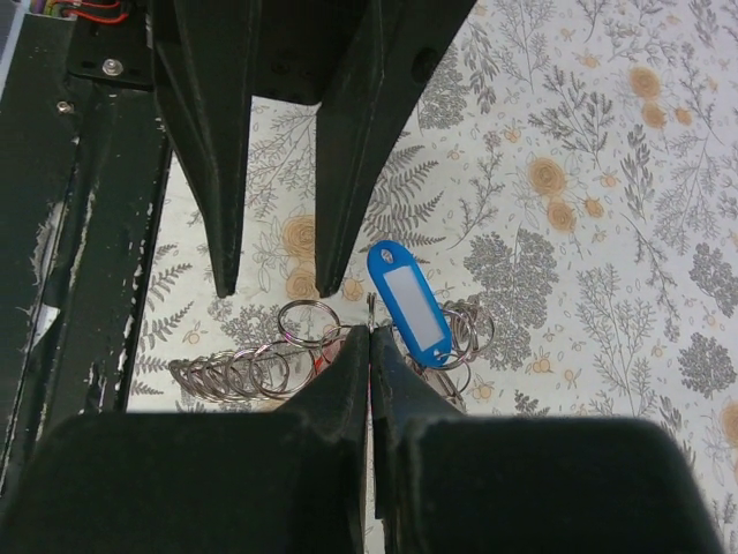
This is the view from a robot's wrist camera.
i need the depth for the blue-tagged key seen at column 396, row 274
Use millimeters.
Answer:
Looks like 161 millimeters.
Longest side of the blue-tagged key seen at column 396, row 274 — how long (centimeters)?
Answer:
Around 4.9 centimeters long.
